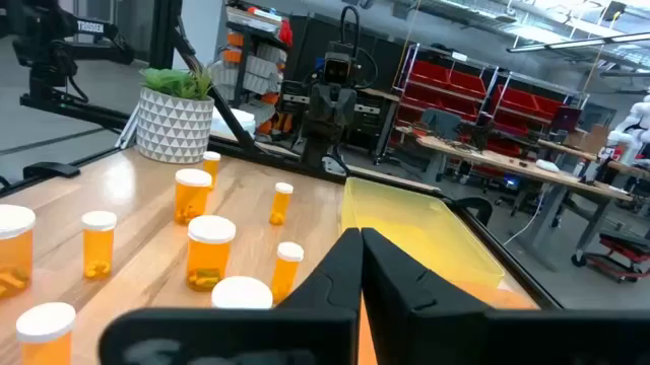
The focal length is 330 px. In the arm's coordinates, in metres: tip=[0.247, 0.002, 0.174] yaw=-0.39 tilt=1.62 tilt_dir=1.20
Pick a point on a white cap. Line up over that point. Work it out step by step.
White cap: at (46, 322)
Where the gripper would land: below the picture
Error right in the picture ≈ -0.148 m
Error up in the picture ≈ 0.057 m
Picture right, in the arm's axes = (cos(yaw), sin(yaw)) = (cos(-0.39), sin(-0.39)) = (0.925, -0.380)
Picture up, in the arm's axes = (-sin(yaw), cos(yaw)) = (0.380, 0.925)
Move = error right × picture right + error up × picture up = -0.148 × (0.925, -0.380) + 0.057 × (0.380, 0.925) = (-0.115, 0.109) m
New position = tip + move = (0.247, 0.002) + (-0.115, 0.109) = (0.132, 0.111) m
Length of the move = √((-0.115)² + 0.109²) = 0.158 m
Lined up already (within 0.02 m)? 0.158 ≥ 0.02, so no
